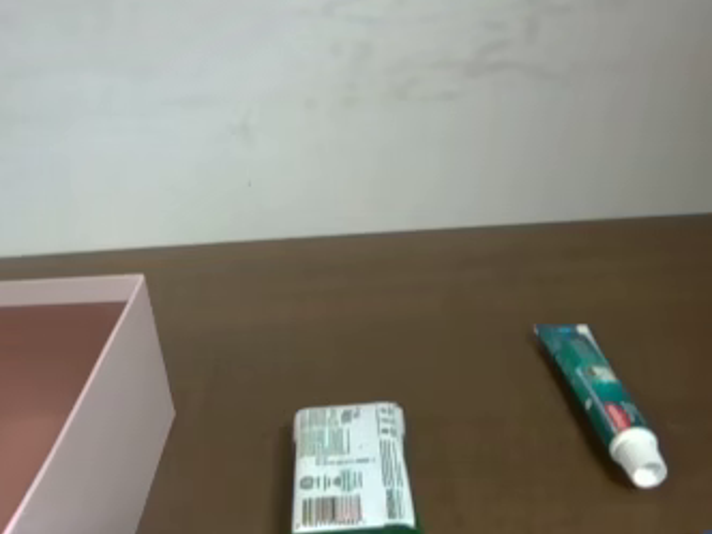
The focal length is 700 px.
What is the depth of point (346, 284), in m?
0.539
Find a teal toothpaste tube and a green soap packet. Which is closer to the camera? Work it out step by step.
Teal toothpaste tube: at (569, 342), depth ≈ 41.4 cm
Green soap packet: at (354, 528), depth ≈ 29.0 cm
Depths: 29.0 < 41.4
Closer: green soap packet
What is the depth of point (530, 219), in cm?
60.4
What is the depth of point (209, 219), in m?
0.623
